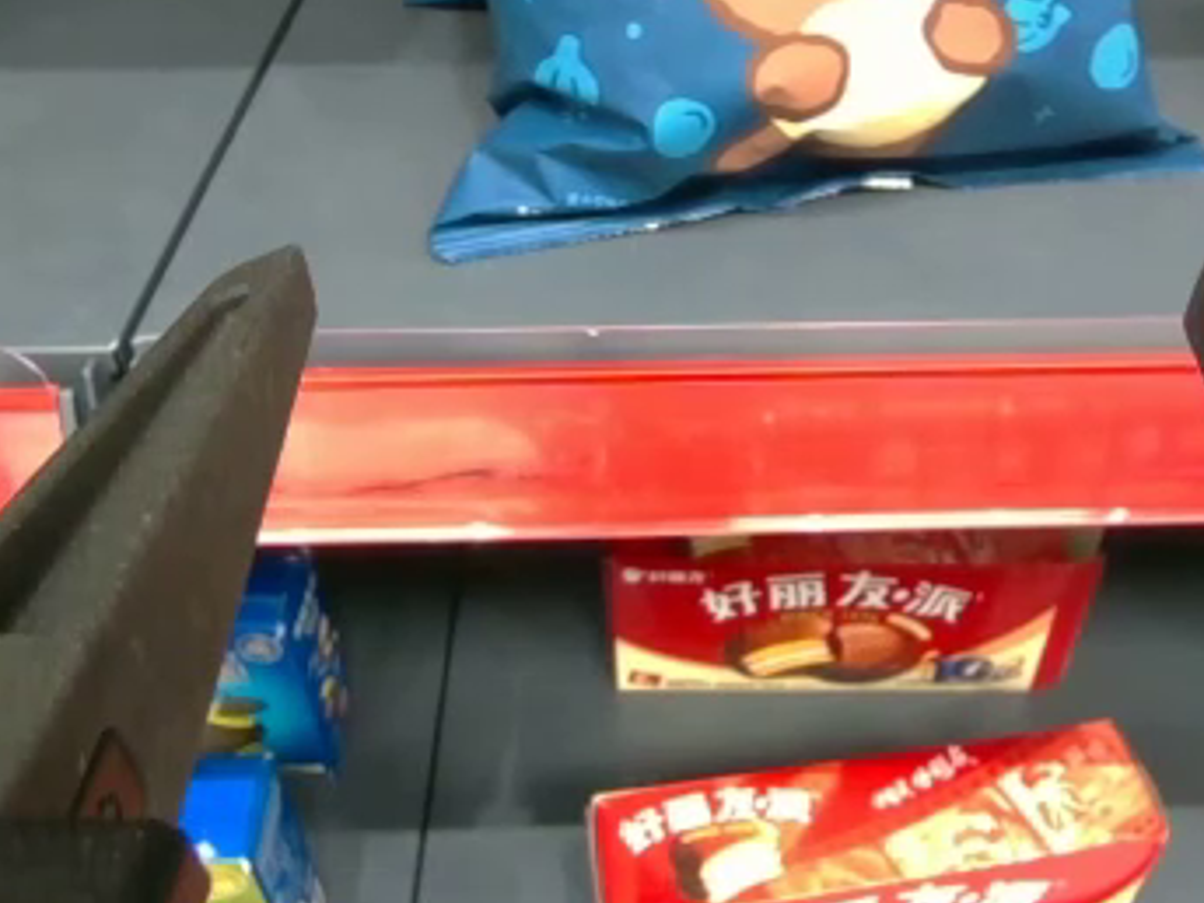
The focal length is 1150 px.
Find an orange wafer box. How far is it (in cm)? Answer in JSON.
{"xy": [988, 834], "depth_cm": 48.0}
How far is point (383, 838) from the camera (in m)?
0.58
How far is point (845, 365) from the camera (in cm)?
25.6
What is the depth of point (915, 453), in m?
0.27
